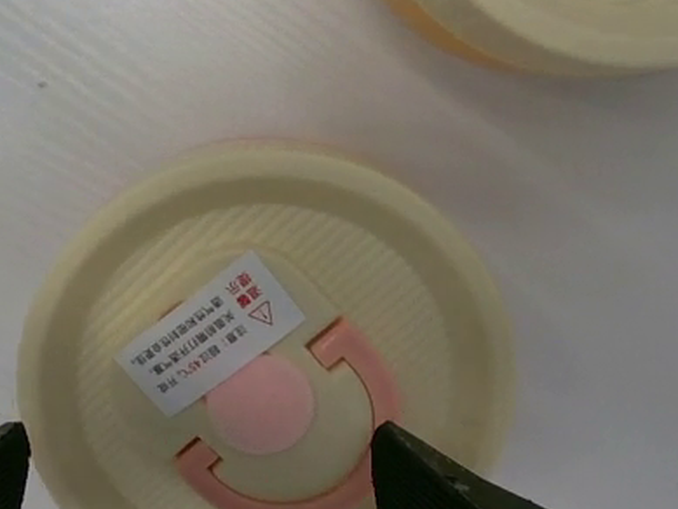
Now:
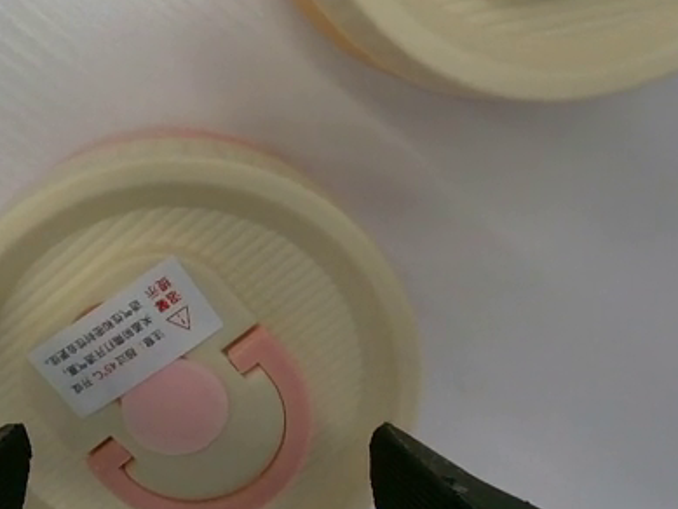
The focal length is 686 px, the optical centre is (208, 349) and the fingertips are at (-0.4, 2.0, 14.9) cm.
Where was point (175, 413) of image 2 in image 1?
[260, 410]
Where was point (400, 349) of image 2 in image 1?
[491, 340]
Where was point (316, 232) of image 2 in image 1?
[400, 220]
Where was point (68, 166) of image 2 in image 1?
[155, 171]
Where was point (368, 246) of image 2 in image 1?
[457, 232]
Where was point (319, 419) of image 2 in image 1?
[408, 416]
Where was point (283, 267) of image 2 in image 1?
[365, 259]
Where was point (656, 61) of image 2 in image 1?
out of view
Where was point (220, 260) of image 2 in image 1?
[301, 254]
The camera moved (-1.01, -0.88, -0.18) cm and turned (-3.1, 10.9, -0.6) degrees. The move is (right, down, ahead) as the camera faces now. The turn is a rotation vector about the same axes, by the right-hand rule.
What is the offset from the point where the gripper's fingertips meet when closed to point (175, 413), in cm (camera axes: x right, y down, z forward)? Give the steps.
Same point in image 1: (260, 410)
Lens distortion: small
With the camera's turn undone = (260, 410) rotated by (3.1, -10.9, 0.6) degrees = (129, 373)
Disparity in x = 129 - 175 = -46 px
Pixels from centre = 129 - 208 = -79 px
Depth = (focal length * move right - pixels from centre * move ahead) / disparity = (686 * (-1.01) - (-79) * (-0.18)) / (-46) = (-692.86 - 14.22) / (-46) = -707.08 / (-46) = 15.4 cm
Right of the camera = (x - centre x) * depth / focal length = (175 - 208) * 15.4 / 686 = -0.7 cm
Down from the camera = (y - centre y) * depth / focal length = (413 - 349) * 15.4 / 686 = 1.4 cm
From the fingertips = (right, down, depth) - fingertips = (-0.7, 1.4, 15.4) - (-0.4, 2.0, 14.9) = (-0.3, -0.6, 0.5) cm
Would the fingertips close on that exact spot? maybe
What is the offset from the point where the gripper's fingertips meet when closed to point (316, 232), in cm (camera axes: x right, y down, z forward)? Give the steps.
Same point in image 1: (400, 220)
Lens distortion: small
With the camera's turn undone = (400, 220) rotated by (3.1, -10.9, 0.6) degrees = (268, 187)
Disparity in x = 268 - 316 = -48 px
Pixels from centre = 268 - 208 = 60 px
Depth = (focal length * move right - pixels from centre * move ahead) / disparity = (686 * (-1.01) - 60 * (-0.18)) / (-48) = (-692.86 - (-10.8)) / (-48) = -682.06 / (-48) = 14.2 cm
Right of the camera = (x - centre x) * depth / focal length = (316 - 208) * 14.2 / 686 = 2.2 cm
Down from the camera = (y - centre y) * depth / focal length = (232 - 349) * 14.2 / 686 = -2.4 cm
From the fingertips = (right, down, depth) - fingertips = (2.2, -2.4, 14.2) - (-0.4, 2.0, 14.9) = (2.6, -4.4, -0.7) cm
Would the fingertips close on that exact spot? no
